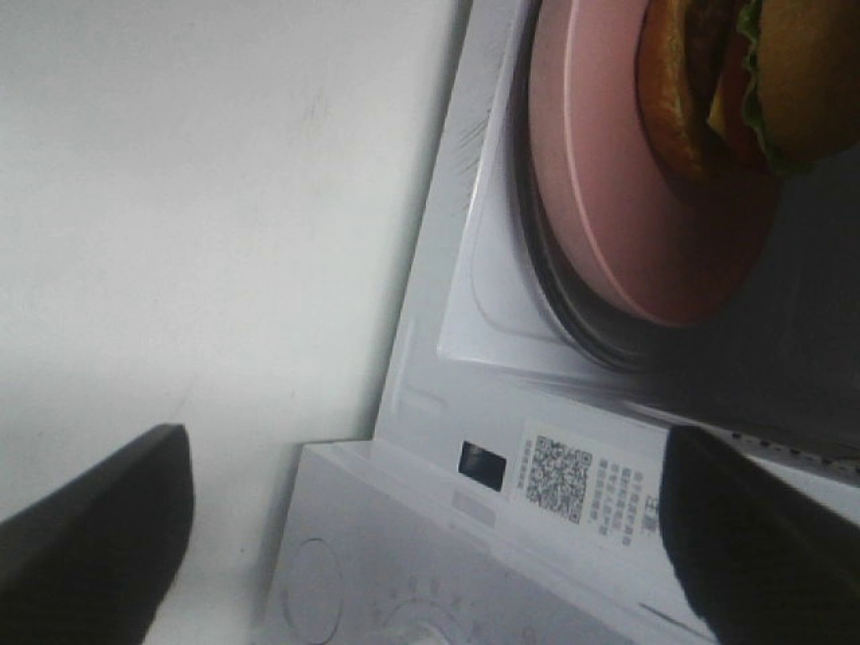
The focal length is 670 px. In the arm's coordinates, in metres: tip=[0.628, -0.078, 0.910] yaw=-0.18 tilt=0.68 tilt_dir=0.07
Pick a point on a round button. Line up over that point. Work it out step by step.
Round button: at (312, 594)
Where the gripper would land: (151, 311)
Gap right in the image ≈ 0.040 m
Gap up in the image ≈ -0.110 m
Image right, in the arm's axes = (cos(yaw), sin(yaw)) = (cos(-0.18), sin(-0.18)) = (0.984, -0.179)
Image up, in the arm's axes = (-sin(yaw), cos(yaw)) = (0.179, 0.984)
Move = gap right * image right + gap up * image up = 0.040 * (0.984, -0.179) + (-0.110) * (0.179, 0.984) = (0.020, -0.115) m
Goal = tip + move = (0.628, -0.078) + (0.020, -0.115) = (0.648, -0.193) m
Length of the move = sqrt(0.020^2 + (-0.115)^2) = 0.117 m
Lined up to begin with (within 0.02 m)? 0.117 >= 0.02, so no
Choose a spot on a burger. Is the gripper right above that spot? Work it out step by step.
Burger: at (747, 83)
Where the gripper would land: (151, 311)
Gap right in the image ≈ 0.210 m
Gap up in the image ≈ 0.085 m
Image right, in the arm's axes = (cos(yaw), sin(yaw)) = (cos(-0.18), sin(-0.18)) = (0.984, -0.179)
Image up, in the arm's axes = (-sin(yaw), cos(yaw)) = (0.179, 0.984)
Move = gap right * image right + gap up * image up = 0.210 * (0.984, -0.179) + 0.085 * (0.179, 0.984) = (0.222, 0.046) m
Goal = tip + move = (0.628, -0.078) + (0.222, 0.046) = (0.850, -0.032) m
Length of the move = sqrt(0.222^2 + 0.046^2) = 0.227 m
Lined up (within 0.02 m)? 0.227 >= 0.02, so no
